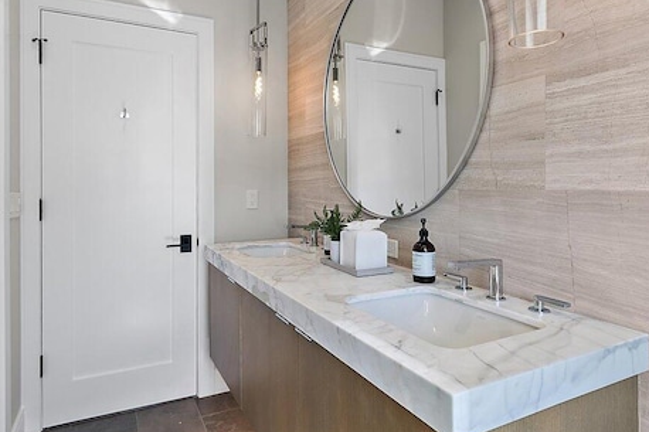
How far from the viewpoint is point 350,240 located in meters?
1.65

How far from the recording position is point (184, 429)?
2254 millimetres

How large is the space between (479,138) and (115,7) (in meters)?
2.05

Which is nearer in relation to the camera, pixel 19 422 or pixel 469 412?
pixel 469 412

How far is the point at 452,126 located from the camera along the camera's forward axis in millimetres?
1482

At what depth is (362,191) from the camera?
78.9 inches

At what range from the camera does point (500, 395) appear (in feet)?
2.56

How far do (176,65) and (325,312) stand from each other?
1.90 m

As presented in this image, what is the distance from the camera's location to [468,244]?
1.47 meters

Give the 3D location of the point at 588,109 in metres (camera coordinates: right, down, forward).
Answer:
(0.67, -0.27, 1.08)

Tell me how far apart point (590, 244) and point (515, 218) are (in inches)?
8.8

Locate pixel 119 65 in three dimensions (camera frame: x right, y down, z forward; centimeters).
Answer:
(-112, -83, 230)

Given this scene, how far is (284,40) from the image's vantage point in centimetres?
274

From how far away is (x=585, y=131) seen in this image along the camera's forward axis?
110cm

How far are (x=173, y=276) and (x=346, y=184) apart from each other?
1159mm

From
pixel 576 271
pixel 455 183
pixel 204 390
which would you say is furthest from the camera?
pixel 204 390

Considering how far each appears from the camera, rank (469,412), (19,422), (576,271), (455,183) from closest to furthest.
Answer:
(469,412)
(576,271)
(455,183)
(19,422)

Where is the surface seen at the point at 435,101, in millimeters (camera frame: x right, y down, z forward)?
(404, -420, 1553)

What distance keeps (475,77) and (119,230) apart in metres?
1.96

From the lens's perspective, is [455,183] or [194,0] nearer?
[455,183]

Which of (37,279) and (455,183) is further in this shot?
(37,279)

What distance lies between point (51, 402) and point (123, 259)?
0.78m

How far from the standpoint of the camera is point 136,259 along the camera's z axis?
7.91 feet
